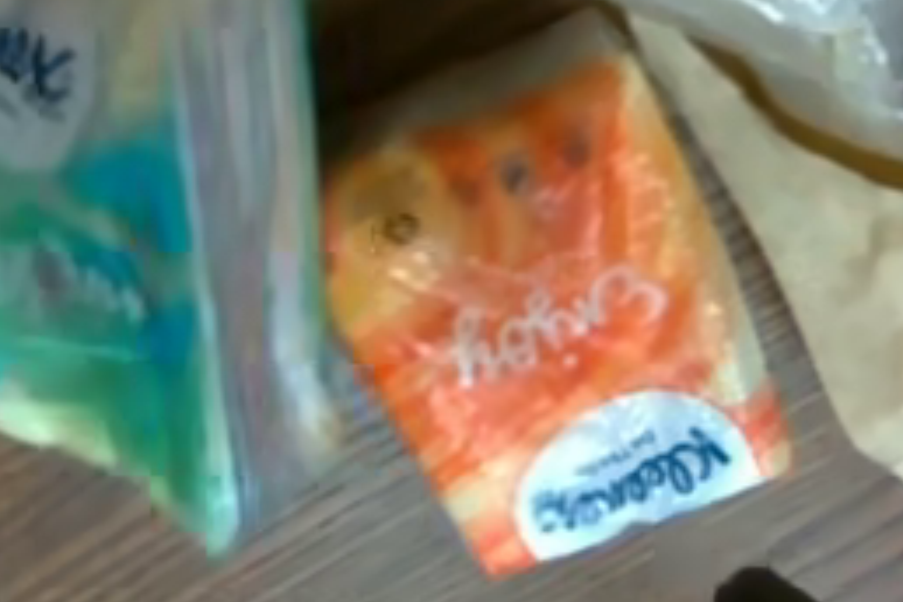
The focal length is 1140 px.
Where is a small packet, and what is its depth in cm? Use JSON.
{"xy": [533, 292], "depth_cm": 15.7}
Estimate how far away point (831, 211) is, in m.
0.160
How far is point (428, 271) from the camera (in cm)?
15.5
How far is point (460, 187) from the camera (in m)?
0.152
